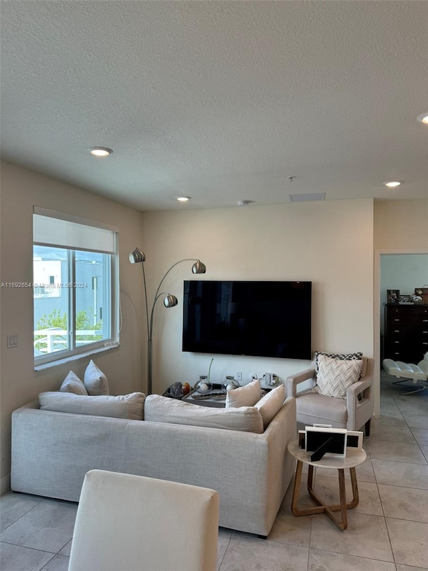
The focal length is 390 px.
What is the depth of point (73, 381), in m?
3.40
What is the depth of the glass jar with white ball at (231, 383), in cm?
477.0
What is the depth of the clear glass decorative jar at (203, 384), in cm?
452.7
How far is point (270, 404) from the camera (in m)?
2.86
